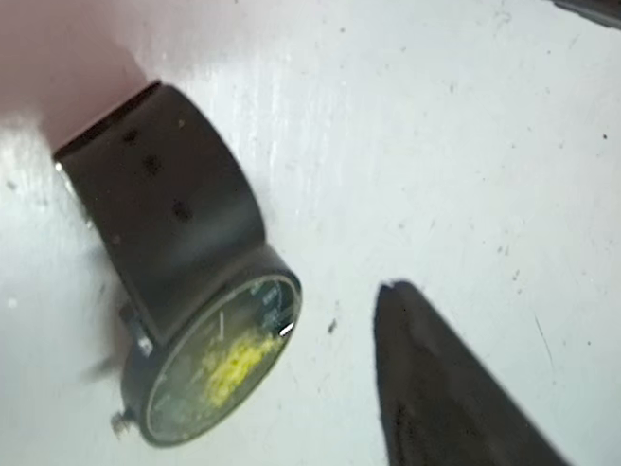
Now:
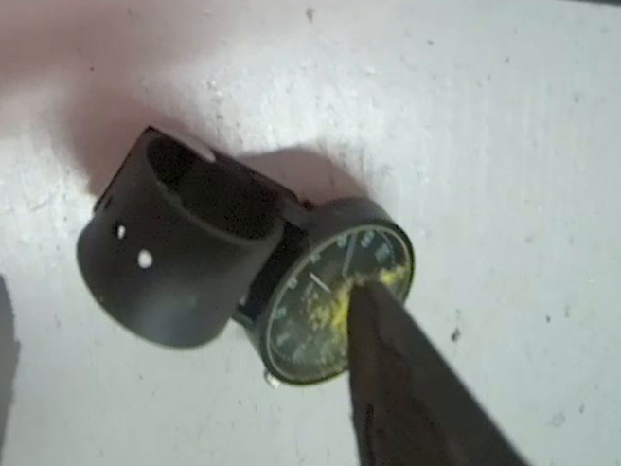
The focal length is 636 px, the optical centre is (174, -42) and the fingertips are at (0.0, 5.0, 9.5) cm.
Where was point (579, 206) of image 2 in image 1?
[443, 190]
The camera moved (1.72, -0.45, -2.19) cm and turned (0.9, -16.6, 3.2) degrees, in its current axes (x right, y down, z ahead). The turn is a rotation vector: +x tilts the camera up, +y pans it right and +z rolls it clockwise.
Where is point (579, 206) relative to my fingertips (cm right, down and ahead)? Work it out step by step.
Match in image 1: (443, 190)
Lens distortion: small
Without the rotation = (443, 190) rotated by (-0.9, 16.6, -3.2) degrees = (719, 224)
Parallax in x = 719 - 579 = 140 px
Pixels from centre = 719 - 174 = 545 px
Depth = (focal length · move right - pixels from centre · move ahead) / parallax = (636 · 1.72 - 545 · (-2.19)) / 140 = (1093.92 - (-1193.55)) / 140 = 2287.47 / 140 = 16.3 cm
Right of the camera ≈ 10.4 cm
Down from the camera ≈ 6.0 cm
From the fingertips = (right, down, depth) - fingertips = (10.4, 6.0, 16.3) - (0.0, 5.0, 9.5) = (10.4, 1.0, 6.8) cm
Between the fingers? no
